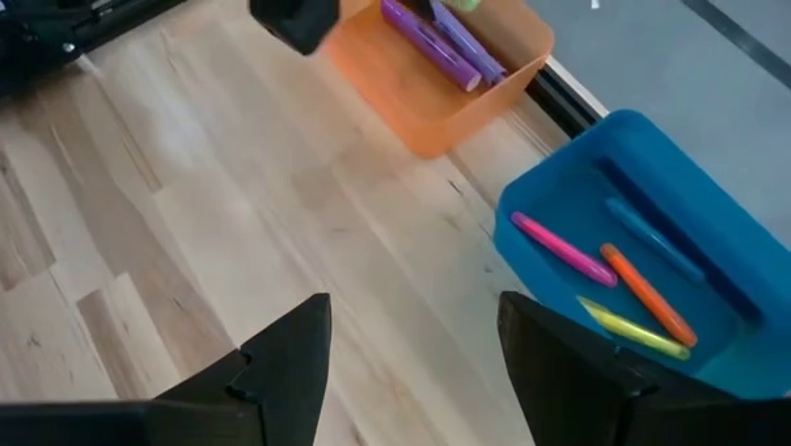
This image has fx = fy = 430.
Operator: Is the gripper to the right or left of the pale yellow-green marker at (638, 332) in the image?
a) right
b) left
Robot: b
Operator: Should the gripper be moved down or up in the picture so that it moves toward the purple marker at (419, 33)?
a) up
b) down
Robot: a
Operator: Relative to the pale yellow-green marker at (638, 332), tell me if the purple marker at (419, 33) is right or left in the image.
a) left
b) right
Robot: a
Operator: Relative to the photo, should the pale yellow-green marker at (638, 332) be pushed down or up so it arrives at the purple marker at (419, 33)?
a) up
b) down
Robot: a
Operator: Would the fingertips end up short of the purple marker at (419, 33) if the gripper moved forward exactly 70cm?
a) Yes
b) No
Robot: b
